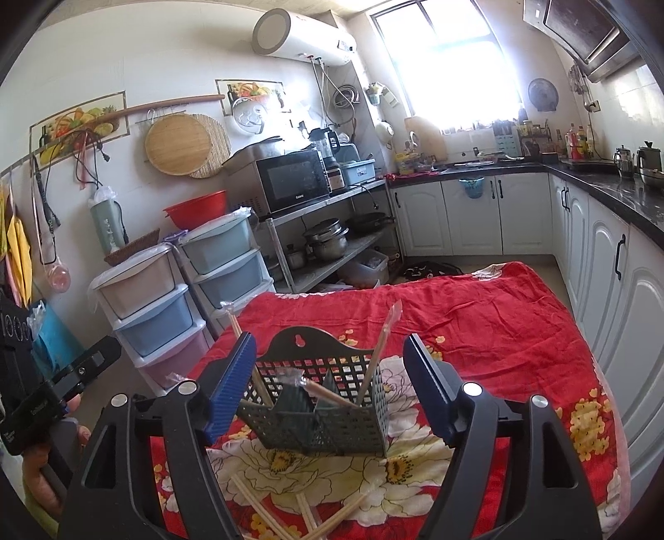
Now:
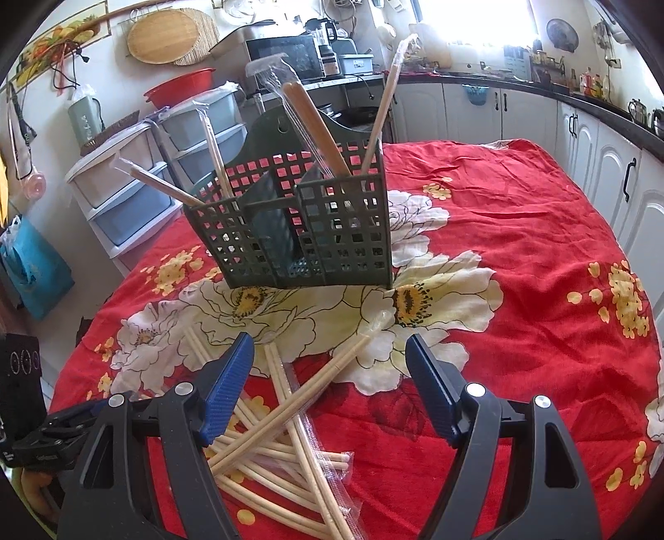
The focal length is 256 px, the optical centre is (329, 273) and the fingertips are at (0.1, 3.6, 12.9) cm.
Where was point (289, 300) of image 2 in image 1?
[312, 465]
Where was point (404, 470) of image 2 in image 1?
out of view
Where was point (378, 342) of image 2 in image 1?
[373, 494]
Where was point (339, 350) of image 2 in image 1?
[347, 501]
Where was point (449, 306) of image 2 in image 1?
[425, 469]
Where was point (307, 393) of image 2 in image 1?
[327, 527]
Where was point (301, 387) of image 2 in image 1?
[323, 523]
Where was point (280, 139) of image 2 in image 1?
[298, 350]
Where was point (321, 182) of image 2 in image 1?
[332, 409]
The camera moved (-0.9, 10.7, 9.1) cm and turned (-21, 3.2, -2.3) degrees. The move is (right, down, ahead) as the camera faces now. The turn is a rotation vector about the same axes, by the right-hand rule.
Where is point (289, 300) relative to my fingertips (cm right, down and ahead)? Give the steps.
Same point in image 1: (312, 465)
Lens distortion: too large to triangulate
Estimated depth ≈ 22.3 cm
Right of the camera = (x - centre x) × depth / focal length = (289 - 329) × 22.3 / 256 = -3.5 cm
Down from the camera = (y - centre y) × depth / focal length = (300 - 273) × 22.3 / 256 = 2.4 cm
From the fingertips = (right, down, depth) - fingertips = (-3.5, 2.4, 22.3) - (0.1, 3.6, 12.9) = (-3.6, -1.2, 9.4) cm
Between the fingers? no
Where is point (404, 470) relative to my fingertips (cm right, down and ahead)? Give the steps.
Same point in image 1: out of view, so can't triangulate
Estimated depth ≈ 11.1 cm
Right of the camera ≈ 4.4 cm
Down from the camera ≈ 11.4 cm
From the fingertips = (right, down, depth) - fingertips = (4.4, 11.4, 11.1) - (0.1, 3.6, 12.9) = (4.3, 7.8, -1.8) cm
Between the fingers? no
